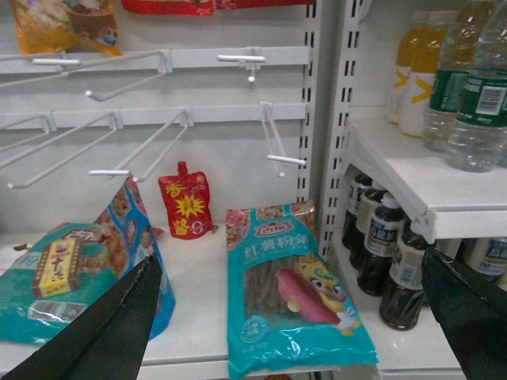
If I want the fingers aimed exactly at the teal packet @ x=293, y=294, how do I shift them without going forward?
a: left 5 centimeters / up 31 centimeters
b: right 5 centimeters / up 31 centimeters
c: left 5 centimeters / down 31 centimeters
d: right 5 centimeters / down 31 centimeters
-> d
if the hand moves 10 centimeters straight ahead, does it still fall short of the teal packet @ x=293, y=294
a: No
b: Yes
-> b
